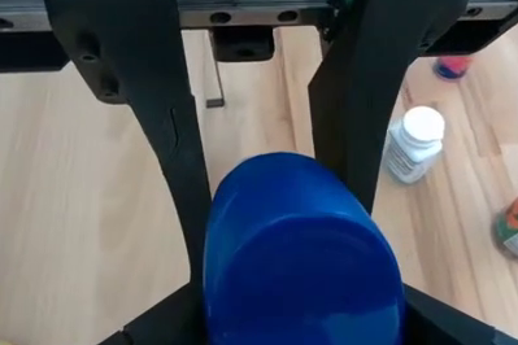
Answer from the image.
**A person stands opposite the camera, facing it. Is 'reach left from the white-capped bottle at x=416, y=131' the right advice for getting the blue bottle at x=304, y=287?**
no

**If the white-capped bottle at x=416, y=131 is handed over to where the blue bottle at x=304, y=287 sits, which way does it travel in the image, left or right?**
left

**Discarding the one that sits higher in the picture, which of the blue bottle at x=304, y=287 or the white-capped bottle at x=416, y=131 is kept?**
the blue bottle

